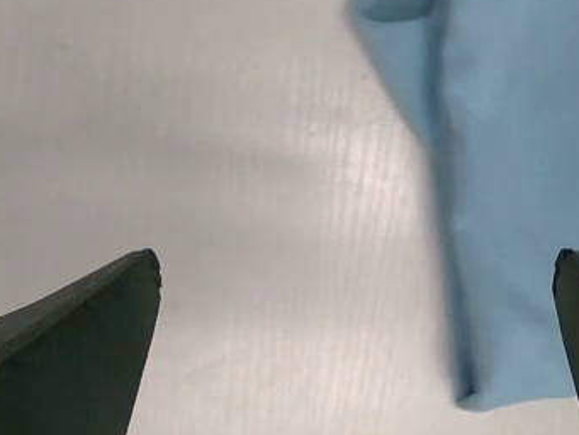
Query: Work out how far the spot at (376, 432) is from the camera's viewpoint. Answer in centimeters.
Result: 28.3
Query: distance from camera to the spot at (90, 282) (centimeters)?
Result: 12.6
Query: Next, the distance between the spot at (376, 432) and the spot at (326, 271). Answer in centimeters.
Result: 7.4
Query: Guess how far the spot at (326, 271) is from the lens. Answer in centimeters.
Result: 26.9
